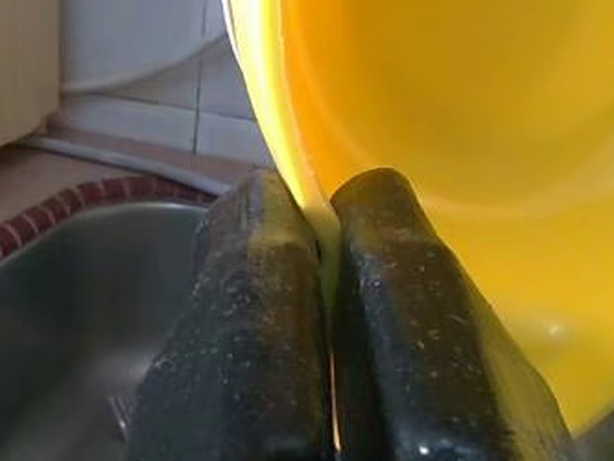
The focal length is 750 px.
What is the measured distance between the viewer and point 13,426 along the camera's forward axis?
456mm

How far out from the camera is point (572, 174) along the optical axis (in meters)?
0.15

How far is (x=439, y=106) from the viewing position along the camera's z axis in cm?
14.3

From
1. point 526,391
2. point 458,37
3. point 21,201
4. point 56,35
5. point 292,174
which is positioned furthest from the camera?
point 56,35

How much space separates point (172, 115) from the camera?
595 millimetres

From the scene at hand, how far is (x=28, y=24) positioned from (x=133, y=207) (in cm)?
15.4

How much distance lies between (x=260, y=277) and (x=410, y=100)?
80mm

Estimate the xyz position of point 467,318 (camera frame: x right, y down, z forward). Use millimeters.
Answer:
(14, 7, 66)

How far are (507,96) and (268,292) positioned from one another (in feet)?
0.32

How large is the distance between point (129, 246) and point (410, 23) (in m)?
0.41

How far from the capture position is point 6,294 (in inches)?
16.77

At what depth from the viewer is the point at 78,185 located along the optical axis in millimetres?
509

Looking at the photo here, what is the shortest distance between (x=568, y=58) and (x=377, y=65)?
0.137 feet

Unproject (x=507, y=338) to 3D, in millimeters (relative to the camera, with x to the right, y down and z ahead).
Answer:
(17, 9, 68)

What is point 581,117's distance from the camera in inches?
5.99

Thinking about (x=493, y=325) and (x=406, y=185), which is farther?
(x=406, y=185)

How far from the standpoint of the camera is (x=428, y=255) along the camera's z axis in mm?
72

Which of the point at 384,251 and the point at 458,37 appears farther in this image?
the point at 458,37

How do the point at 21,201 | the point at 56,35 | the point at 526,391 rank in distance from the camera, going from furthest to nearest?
the point at 56,35 > the point at 21,201 > the point at 526,391

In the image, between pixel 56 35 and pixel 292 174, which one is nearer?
pixel 292 174

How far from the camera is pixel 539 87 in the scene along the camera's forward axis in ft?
0.49

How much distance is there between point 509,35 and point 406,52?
0.02m

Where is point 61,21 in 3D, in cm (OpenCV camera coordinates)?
(-20.1, -17.1, 58.4)
